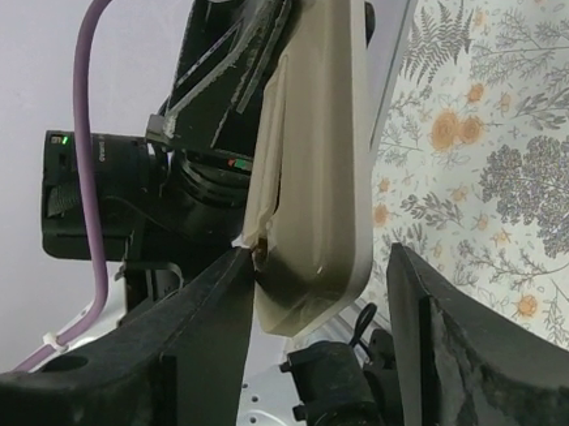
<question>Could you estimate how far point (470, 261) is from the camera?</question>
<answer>approx. 53.9 centimetres</answer>
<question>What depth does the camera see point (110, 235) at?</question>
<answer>approx. 31.6 centimetres</answer>
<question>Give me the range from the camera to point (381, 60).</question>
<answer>approx. 73.9 centimetres</answer>
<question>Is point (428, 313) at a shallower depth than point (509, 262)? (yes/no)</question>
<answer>yes</answer>
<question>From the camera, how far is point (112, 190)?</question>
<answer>approx. 30.0 centimetres</answer>
